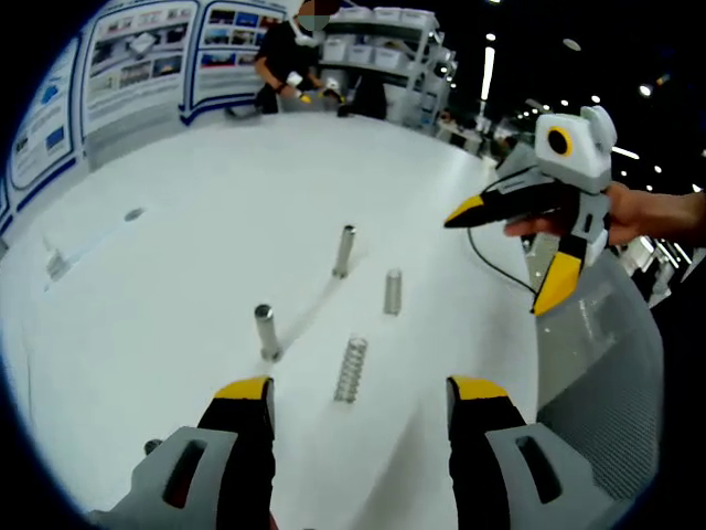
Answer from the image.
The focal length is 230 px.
Measured from the camera, the closer of the surface at (160, 266) and the surface at (255, 83) is the surface at (160, 266).
Checking the surface at (282, 234) against the surface at (354, 334), the farther from the camera turns out to be the surface at (282, 234).
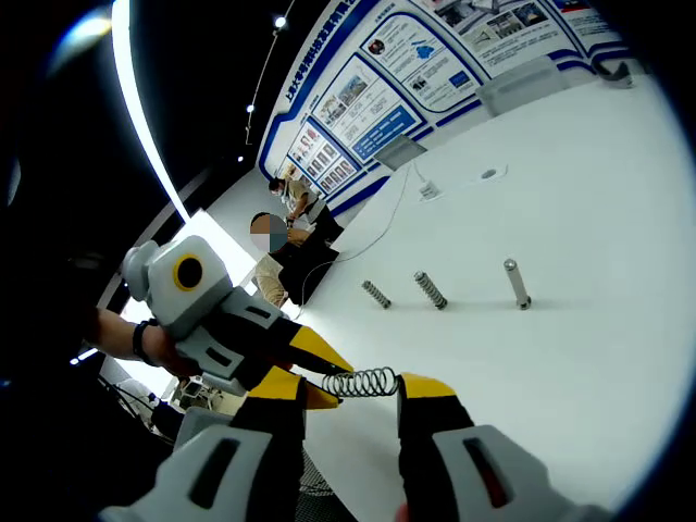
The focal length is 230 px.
Measured from the camera, the closer of the surface at (253, 320) and the surface at (527, 247) is the surface at (253, 320).
Checking the surface at (430, 369) against the surface at (343, 371), the farther from the camera turns out to be the surface at (430, 369).
